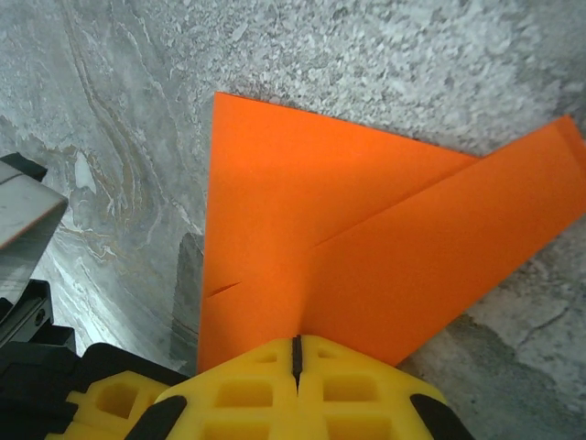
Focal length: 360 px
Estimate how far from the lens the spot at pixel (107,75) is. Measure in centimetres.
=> 13.3 cm
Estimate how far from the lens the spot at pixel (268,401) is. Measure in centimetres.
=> 7.1 cm
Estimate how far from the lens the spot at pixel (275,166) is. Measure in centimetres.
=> 8.9 cm
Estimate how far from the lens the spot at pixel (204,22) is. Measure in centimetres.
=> 9.5 cm
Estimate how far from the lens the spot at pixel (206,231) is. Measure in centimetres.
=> 11.1 cm
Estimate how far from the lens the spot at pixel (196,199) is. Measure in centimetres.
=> 11.3 cm
